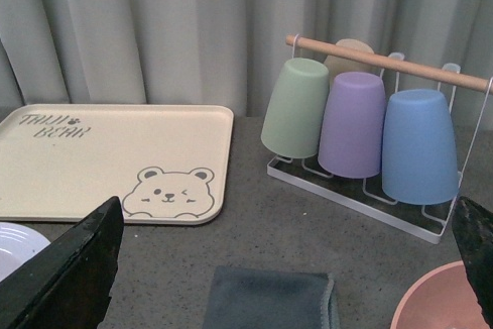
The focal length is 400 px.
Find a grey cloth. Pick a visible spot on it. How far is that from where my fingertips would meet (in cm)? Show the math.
Where the fingertips would meet: pixel (278, 207), depth ≈ 10.0 cm
Grey cloth: pixel (261, 311), depth ≈ 36.4 cm
Forward = object depth - fingertip depth = 36.4 - 10.0 = 26.4 cm
Right of the fingertips ≈ 0.5 cm
Down from the fingertips ≈ 15.5 cm
Distance = sqrt(forward^2 + right^2 + down^2) = sqrt(26.4^2 + 0.5^2 + 15.5^2) = 30.6 cm
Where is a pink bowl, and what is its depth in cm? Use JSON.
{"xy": [424, 306], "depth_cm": 29.4}
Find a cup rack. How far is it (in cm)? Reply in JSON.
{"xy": [364, 197], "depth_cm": 49.1}
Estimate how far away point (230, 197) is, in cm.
51.3
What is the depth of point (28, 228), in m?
0.447
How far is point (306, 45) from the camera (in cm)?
50.1
